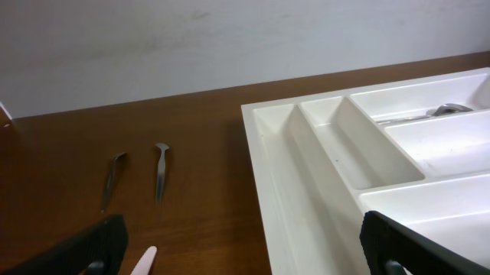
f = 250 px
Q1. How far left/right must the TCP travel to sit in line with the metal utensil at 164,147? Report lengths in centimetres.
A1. My estimate is 14.0 cm to the left.

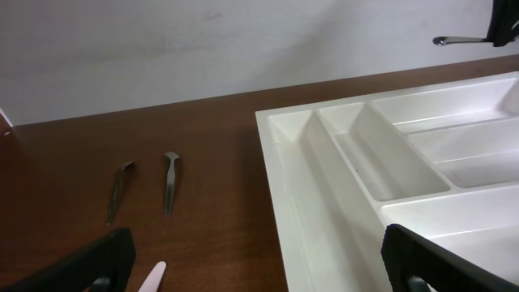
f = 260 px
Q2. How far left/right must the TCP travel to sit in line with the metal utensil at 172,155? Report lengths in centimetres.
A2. My estimate is 14.4 cm to the left.

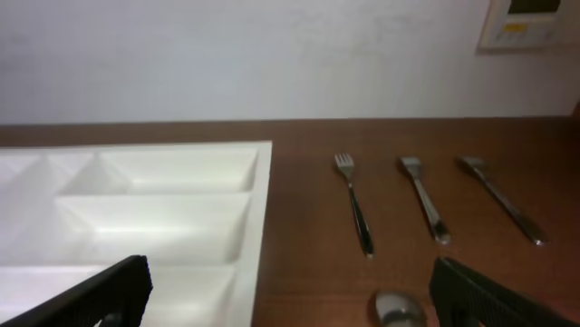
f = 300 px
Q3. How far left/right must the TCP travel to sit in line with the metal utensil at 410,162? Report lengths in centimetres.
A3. My estimate is 19.1 cm to the right.

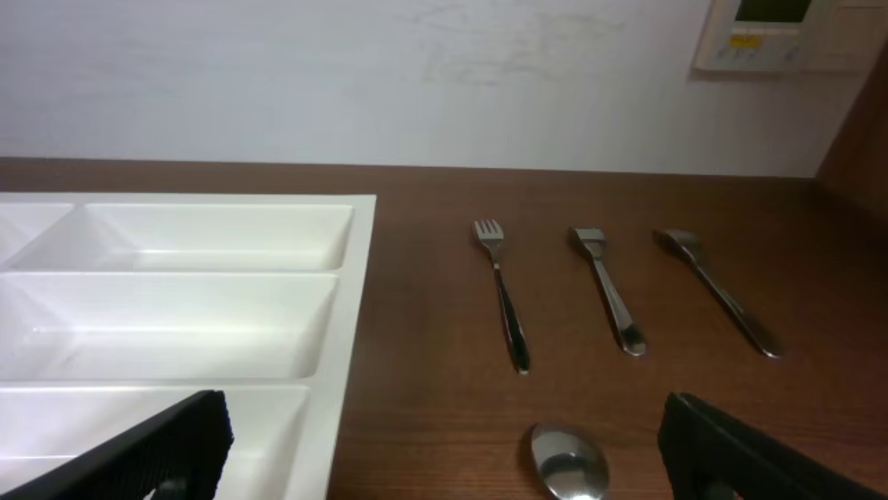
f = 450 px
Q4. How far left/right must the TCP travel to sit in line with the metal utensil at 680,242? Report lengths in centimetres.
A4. My estimate is 24.2 cm to the right.

